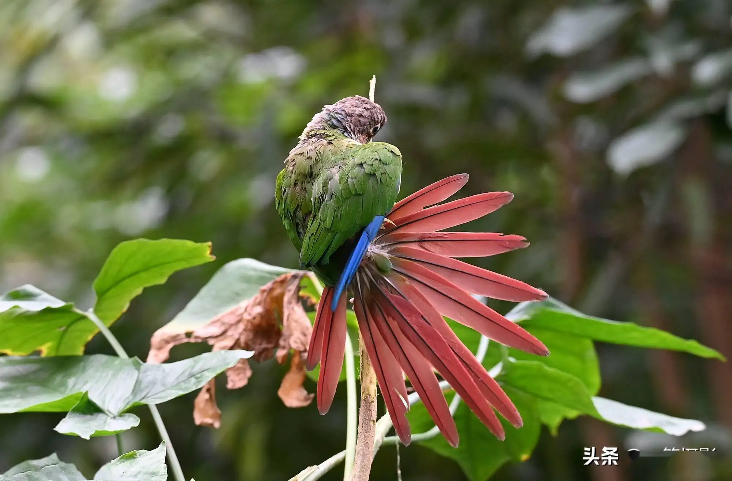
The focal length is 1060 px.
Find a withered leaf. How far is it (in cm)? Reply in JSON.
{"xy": [254, 334], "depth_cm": 55.9}
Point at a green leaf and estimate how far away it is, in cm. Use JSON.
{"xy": [616, 332], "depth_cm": 56.7}
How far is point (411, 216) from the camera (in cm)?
47.6
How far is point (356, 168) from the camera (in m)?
0.472
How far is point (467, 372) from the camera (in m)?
0.451
